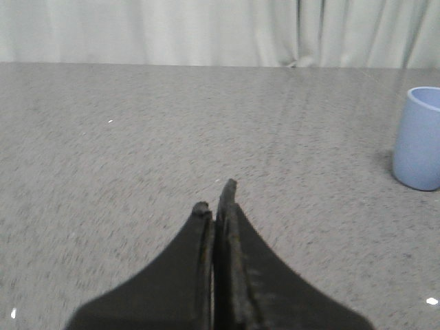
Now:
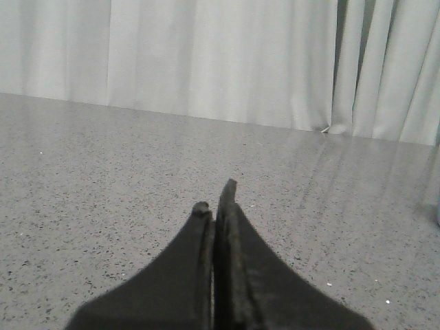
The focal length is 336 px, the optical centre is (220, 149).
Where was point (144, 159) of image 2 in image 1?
[105, 135]
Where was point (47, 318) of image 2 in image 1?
out of view
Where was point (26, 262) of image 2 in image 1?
out of view
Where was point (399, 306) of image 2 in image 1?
[348, 276]
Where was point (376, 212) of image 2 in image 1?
[336, 168]
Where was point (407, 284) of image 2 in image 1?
[358, 250]
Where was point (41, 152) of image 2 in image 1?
out of view
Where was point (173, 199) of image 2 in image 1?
[139, 185]
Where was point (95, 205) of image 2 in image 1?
[60, 206]
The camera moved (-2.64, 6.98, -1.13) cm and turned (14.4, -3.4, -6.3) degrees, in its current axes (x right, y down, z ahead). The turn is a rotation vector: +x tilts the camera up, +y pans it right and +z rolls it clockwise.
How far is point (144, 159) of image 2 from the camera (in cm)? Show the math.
In image 1: (105, 135)
Lens distortion: small
Without the rotation = (105, 135) rotated by (-14.4, 3.4, 6.3) degrees = (123, 208)
Disparity in y = 208 - 159 = 49 px
Pixels from centre = 208 - 149 = 59 px
Depth = (focal length * move down - pixels from centre * move ahead) / disparity = (336 * 6.98 - 59 * (-1.13)) / 49 = (2345.28 - (-66.67)) / 49 = 2411.95 / 49 = 49.2 cm
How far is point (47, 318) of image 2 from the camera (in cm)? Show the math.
In image 1: out of view, so can't triangulate
Depth ≈ 20.6 cm
